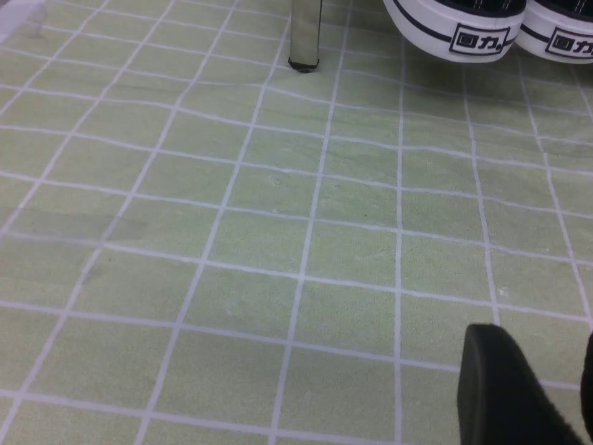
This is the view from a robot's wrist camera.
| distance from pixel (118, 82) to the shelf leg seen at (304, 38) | 5.1 in |
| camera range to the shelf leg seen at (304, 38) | 15.5 in |
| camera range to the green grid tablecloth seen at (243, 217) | 11.8 in |
